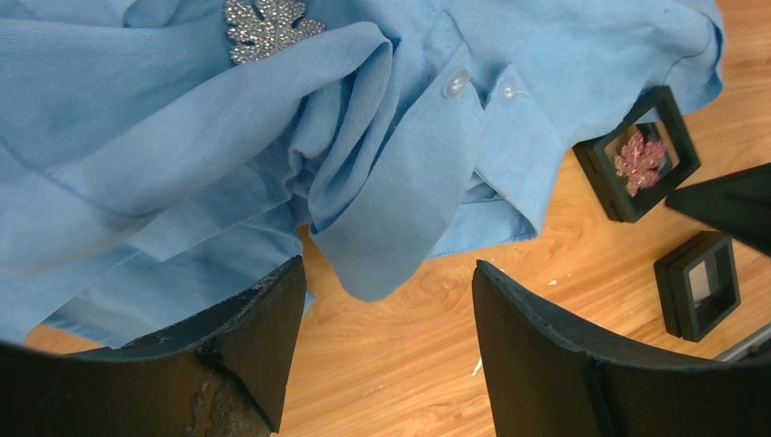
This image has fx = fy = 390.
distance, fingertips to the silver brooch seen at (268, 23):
108 mm
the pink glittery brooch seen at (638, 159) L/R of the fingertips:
right
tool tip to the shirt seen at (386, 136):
49 mm
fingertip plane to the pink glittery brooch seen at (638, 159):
133 mm
